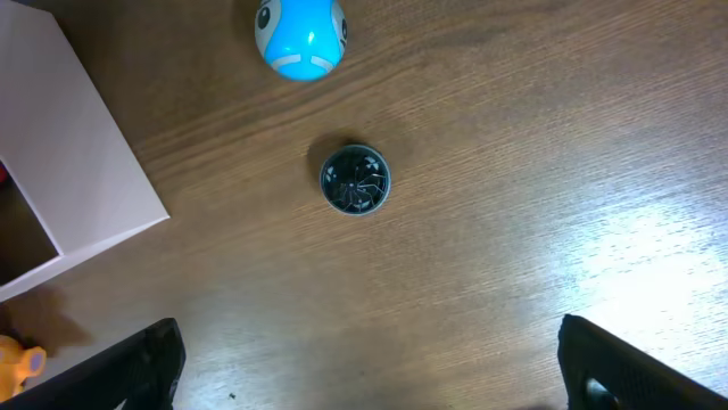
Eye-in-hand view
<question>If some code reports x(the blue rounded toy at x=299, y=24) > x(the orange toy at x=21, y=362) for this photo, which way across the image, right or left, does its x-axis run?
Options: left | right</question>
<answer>right</answer>
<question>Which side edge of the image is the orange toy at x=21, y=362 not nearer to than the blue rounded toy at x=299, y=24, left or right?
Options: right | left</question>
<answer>right</answer>
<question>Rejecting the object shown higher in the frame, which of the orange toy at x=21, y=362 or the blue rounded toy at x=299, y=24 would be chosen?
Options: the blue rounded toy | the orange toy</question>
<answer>the orange toy</answer>
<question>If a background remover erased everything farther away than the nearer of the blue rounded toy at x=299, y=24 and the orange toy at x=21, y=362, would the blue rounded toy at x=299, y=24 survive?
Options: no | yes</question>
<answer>yes</answer>
